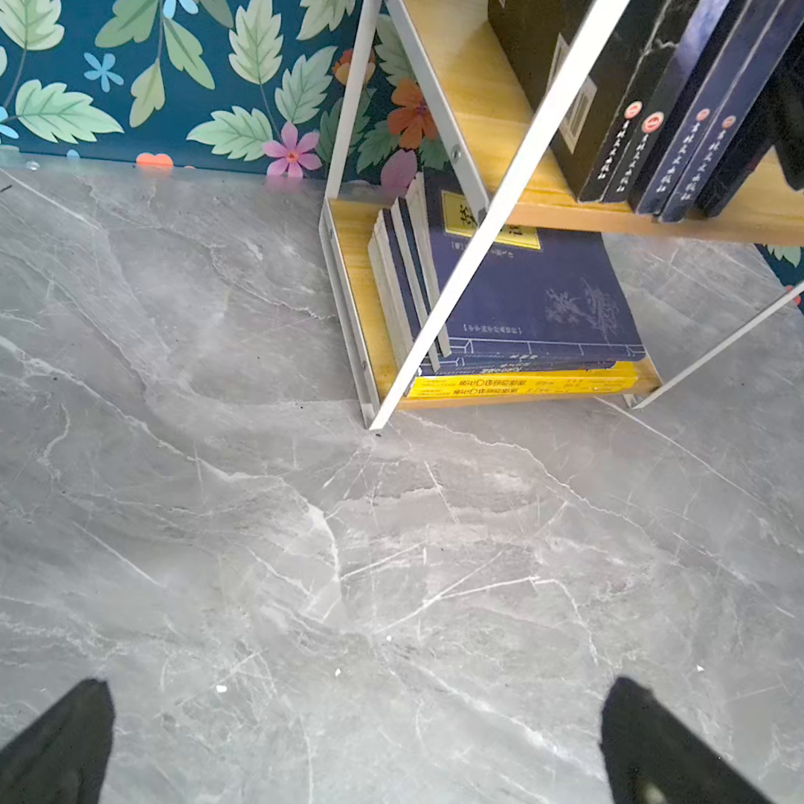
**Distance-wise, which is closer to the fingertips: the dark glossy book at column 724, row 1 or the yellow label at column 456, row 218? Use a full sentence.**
Of the dark glossy book at column 724, row 1 and the yellow label at column 456, row 218, the one closer to the gripper's fingertips is the dark glossy book.

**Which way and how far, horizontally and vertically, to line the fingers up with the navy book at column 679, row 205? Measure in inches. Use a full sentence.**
Before approaching the navy book at column 679, row 205, the arm must first move 6.3 in to the right and 2.6 in up.

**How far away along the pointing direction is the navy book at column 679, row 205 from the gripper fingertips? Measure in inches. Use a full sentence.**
Along the tool axis, the navy book at column 679, row 205 sits beyond the tool tip by 7.8 in.

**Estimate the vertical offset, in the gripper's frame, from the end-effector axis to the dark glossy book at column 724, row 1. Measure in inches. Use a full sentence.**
The TCP, moving up or down in gripper coordinates to center on the dark glossy book at column 724, row 1, needs to go 5.2 in up.

